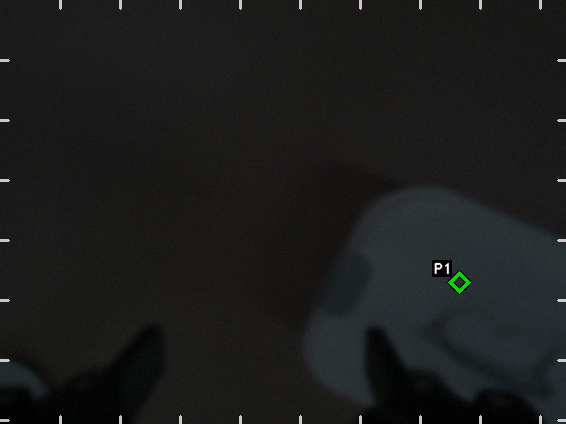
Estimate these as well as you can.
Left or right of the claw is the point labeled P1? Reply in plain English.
For alignment with the point labeled P1, the direction of travel is right.
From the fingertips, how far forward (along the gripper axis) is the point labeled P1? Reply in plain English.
For the fingertips to be even with the point labeled P1, the arm must advance 6.1 in.
